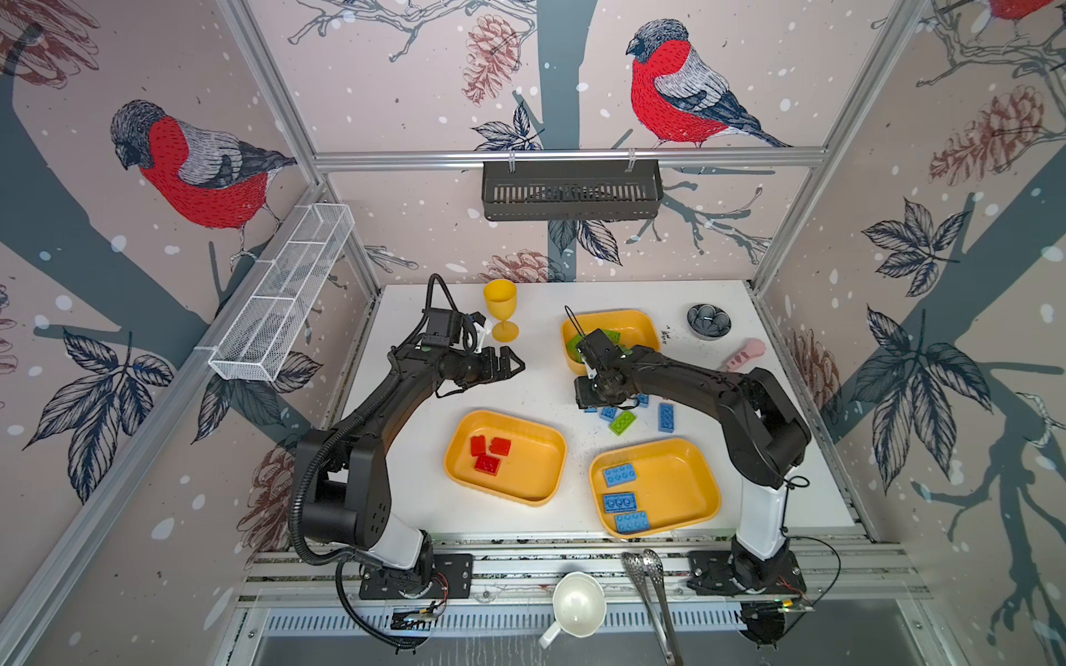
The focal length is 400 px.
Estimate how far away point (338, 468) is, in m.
0.49
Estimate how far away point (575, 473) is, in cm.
87.7
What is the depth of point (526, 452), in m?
0.91
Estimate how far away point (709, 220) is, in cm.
113.6
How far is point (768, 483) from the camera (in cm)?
51.0
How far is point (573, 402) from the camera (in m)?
0.99
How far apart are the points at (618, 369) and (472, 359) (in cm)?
27.9
